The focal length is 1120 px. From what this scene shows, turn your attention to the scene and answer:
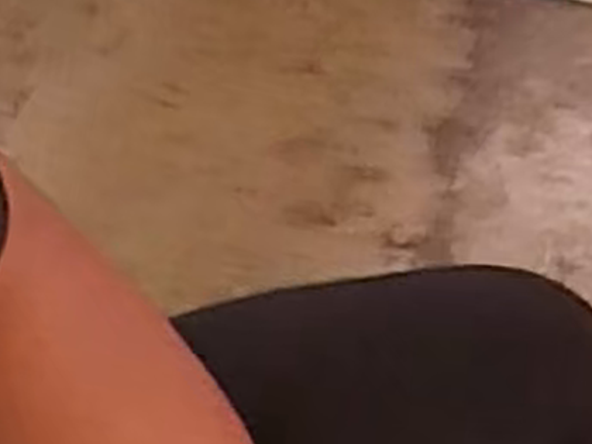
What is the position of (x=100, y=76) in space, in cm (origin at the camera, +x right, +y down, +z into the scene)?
(-14.7, -11.3, 89.2)

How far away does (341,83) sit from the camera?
0.82 meters

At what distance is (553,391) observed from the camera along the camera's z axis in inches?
18.66

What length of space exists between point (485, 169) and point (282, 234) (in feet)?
0.46

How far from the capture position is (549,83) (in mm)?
773

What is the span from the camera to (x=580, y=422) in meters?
0.47

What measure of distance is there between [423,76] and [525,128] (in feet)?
0.32

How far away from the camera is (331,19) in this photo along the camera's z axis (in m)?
0.87

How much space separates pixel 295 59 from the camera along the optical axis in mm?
842

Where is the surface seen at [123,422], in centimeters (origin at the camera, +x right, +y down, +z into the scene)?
(-5.2, 6.2, 37.1)

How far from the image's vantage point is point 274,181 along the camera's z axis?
0.78 m

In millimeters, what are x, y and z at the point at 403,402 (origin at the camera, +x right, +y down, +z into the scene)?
(46, 75, 477)

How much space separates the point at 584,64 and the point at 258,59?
0.25 m

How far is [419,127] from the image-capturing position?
77.9 cm

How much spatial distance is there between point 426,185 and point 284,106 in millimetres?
132

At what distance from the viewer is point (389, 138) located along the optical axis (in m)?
0.78
